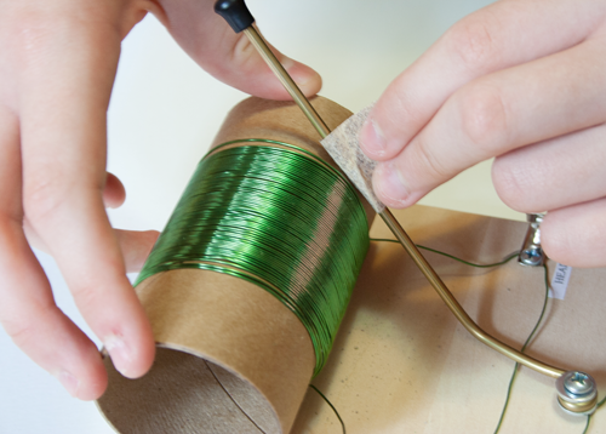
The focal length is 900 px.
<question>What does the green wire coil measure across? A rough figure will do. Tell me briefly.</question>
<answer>For the green wire coil, the width is 5 centimetres.</answer>
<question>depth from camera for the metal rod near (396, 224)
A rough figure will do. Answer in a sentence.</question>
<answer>In this image, the depth of the metal rod near (396, 224) is roughly 23 centimetres.</answer>
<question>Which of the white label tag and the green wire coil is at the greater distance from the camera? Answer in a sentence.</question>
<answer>Checking the white label tag against the green wire coil, the farther from the camera turns out to be the white label tag.</answer>
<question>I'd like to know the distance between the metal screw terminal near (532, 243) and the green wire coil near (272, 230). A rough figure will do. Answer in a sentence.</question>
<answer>A straight line from the metal screw terminal near (532, 243) to the green wire coil near (272, 230) would be 9 centimetres long.</answer>
